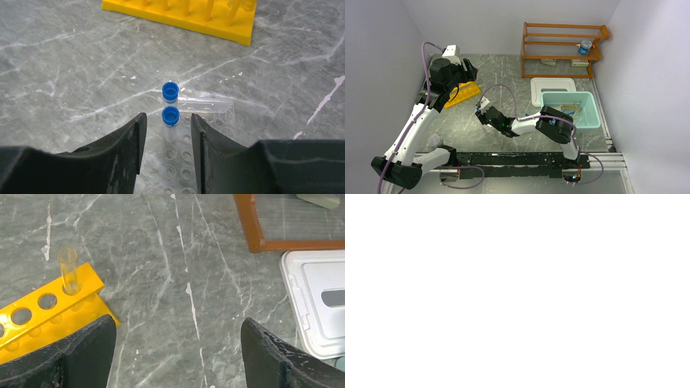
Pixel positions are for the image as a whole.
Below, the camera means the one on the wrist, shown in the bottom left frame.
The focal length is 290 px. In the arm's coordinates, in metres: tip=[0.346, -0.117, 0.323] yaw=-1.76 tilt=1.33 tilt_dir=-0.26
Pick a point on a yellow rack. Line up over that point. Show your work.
Yellow rack: at (4, 325)
Where the gripper would land: (123, 384)
Offset right in the image ≈ -0.144 m
Offset up in the image ≈ 0.047 m
Image right, in the arm's axes = (cos(yaw), sin(yaw)) = (cos(-1.76), sin(-1.76)) = (-0.188, -0.982)
Image up, in the arm's axes = (-sin(yaw), cos(yaw)) = (0.982, -0.188)
Move = offset right × image right + offset up × image up = -0.144 × (-0.188, -0.982) + 0.047 × (0.982, -0.188) = (0.073, 0.133) m
Goal = tip + move = (0.346, -0.117) + (0.073, 0.133) = (0.419, 0.016) m
Distance to move = √(0.073² + 0.133²) = 0.152 m
Lined up to begin with (within 0.02 m)? 0.152 ≥ 0.02, so no
